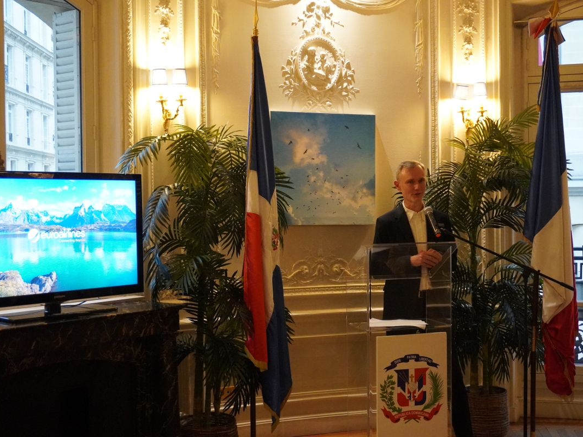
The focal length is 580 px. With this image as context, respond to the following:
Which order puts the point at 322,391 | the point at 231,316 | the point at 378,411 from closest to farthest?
the point at 378,411 < the point at 231,316 < the point at 322,391

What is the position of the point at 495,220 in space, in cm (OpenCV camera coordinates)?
(138, 2, 391)

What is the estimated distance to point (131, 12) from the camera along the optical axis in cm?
375

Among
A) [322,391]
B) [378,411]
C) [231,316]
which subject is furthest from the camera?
[322,391]

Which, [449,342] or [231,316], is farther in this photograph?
[231,316]

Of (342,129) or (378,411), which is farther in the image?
(342,129)

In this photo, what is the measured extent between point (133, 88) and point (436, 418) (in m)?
2.67

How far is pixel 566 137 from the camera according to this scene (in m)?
4.56

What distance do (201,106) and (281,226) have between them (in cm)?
103

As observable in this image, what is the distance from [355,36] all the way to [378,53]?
21 centimetres

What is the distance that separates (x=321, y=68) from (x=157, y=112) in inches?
49.9

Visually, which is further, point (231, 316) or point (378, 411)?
point (231, 316)

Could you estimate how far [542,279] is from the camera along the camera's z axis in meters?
3.77

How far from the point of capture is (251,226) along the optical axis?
10.8 feet

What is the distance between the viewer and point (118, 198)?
308 cm

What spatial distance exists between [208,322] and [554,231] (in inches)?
87.4

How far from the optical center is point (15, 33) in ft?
10.3

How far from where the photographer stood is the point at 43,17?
134 inches

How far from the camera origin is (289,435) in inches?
162

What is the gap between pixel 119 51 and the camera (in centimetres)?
372

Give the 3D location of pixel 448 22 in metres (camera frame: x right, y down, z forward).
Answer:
(1.20, -1.50, 4.42)

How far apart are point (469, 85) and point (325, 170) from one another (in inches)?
50.5

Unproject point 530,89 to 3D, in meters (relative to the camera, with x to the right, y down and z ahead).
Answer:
(1.92, -1.03, 4.62)
